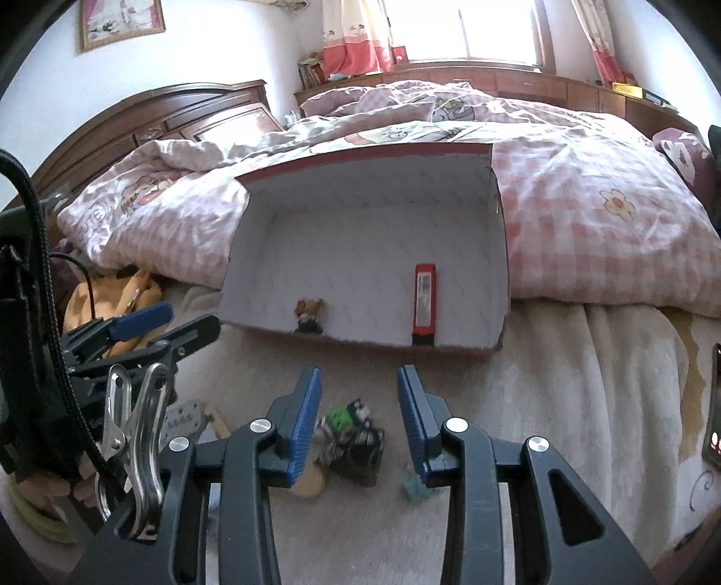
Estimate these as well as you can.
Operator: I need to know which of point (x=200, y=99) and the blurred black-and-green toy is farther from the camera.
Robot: point (x=200, y=99)
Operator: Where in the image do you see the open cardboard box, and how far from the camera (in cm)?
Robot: (x=361, y=216), 30.8 cm
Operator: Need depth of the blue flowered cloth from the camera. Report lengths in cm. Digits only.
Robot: Blue flowered cloth not visible.
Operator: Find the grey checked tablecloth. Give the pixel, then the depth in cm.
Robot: No grey checked tablecloth in view.
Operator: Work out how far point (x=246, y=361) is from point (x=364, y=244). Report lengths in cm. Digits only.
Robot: 18.2
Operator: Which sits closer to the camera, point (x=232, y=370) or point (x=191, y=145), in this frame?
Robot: point (x=232, y=370)
